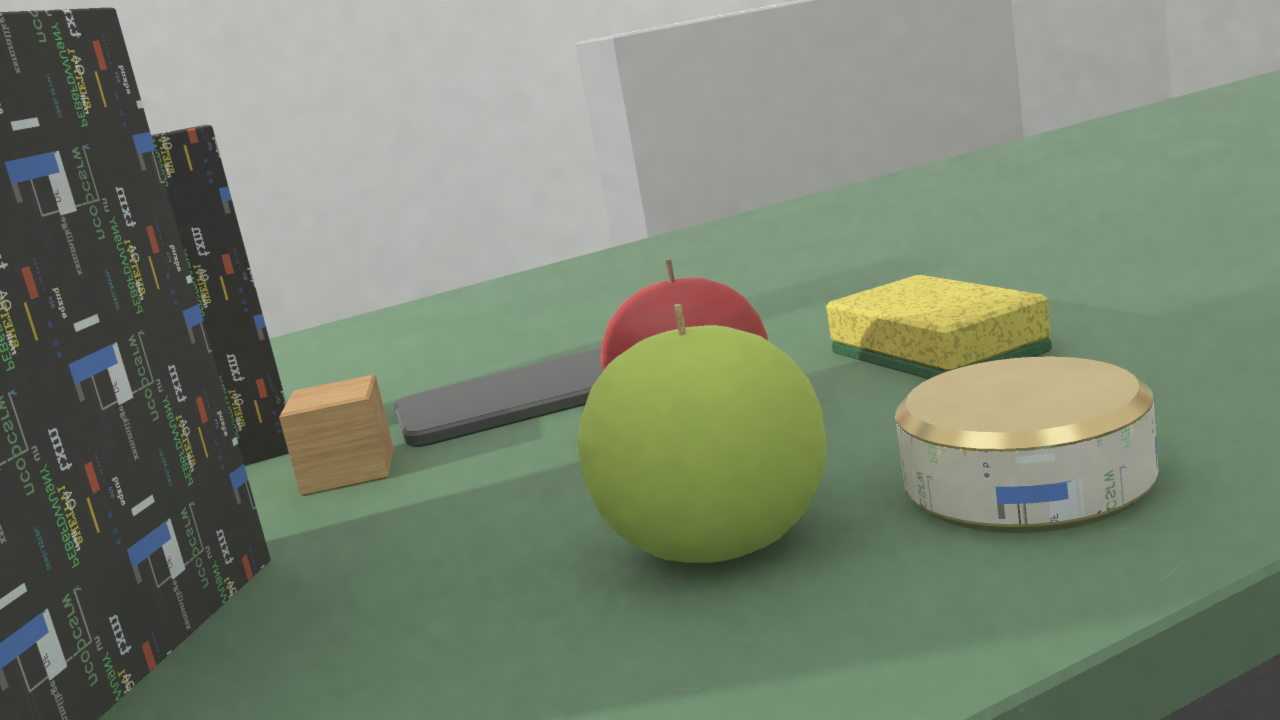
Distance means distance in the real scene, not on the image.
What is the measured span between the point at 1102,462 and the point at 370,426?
1.037 feet

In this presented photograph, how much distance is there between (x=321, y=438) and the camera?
0.549m

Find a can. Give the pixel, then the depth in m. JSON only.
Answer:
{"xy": [1028, 444], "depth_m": 0.381}

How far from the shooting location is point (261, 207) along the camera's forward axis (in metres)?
2.751

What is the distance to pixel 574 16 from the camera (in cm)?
281.1

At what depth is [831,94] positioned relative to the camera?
7.237 feet

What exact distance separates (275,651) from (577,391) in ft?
0.780

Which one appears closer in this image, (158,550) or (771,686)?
(771,686)

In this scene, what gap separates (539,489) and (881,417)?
0.149 meters

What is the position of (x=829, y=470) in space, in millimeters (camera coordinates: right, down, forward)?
(74, 43, 474)

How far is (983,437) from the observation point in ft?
1.272

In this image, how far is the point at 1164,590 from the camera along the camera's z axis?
344mm

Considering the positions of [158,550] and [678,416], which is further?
[158,550]

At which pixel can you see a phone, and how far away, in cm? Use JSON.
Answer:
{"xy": [498, 399], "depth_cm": 62.2}

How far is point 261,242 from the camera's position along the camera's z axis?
2.768 metres

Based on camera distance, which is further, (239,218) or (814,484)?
(239,218)

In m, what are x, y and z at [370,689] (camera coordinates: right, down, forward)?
(-0.082, 0.101, 0.371)

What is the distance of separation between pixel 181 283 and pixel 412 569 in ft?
0.446

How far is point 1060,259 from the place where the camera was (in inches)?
28.62
